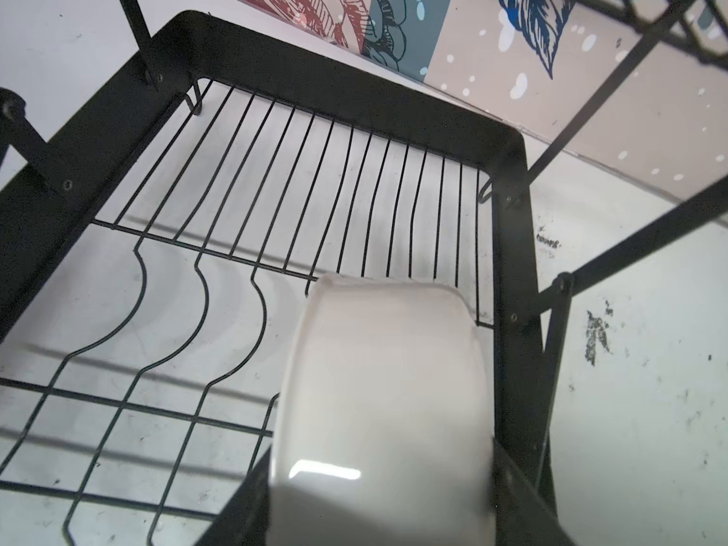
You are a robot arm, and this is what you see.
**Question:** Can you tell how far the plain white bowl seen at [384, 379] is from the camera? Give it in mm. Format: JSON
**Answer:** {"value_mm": 81}

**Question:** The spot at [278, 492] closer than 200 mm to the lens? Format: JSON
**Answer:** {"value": true}

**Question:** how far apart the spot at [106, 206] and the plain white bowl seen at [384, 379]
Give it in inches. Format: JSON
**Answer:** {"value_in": 9.8}

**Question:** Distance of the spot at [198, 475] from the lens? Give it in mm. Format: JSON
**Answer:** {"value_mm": 179}

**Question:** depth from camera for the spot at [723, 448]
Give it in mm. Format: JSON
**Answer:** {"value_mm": 253}

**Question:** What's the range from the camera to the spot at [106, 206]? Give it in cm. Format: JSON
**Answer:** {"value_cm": 23.4}

